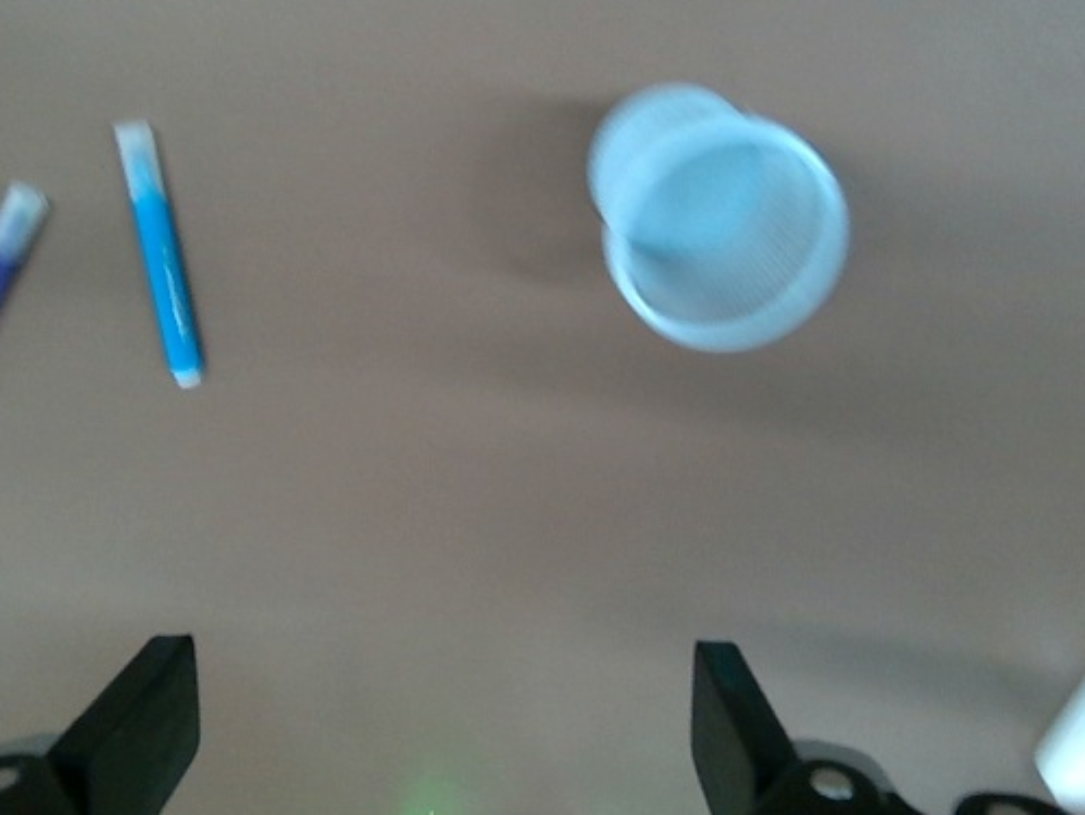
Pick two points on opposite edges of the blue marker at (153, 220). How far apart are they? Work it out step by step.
Real size ≈ 13.6 cm
Edge pixels: (131, 123), (192, 387)
Apparent size = √((192 − 131)² + (387 − 123)²) = 271 px
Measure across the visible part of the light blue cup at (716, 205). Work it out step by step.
Real size ≈ 8.9 cm
Edge pixels: (656, 327), (759, 120)
Apparent size = √((759 − 656)² + (327 − 120)²) = 231 px
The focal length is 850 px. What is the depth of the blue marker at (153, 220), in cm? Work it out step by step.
Distance from the camera = focal length × real size ÷ apparent size = 850 × 13.6 ÷ 271 = 42.7 cm
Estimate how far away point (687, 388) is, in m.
0.46
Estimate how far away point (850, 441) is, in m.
0.48
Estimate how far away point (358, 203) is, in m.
0.41
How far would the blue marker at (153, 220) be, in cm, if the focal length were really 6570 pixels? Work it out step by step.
Distance from the camera = focal length × real size ÷ apparent size = 6570 × 13.6 ÷ 271 = 329.7 cm
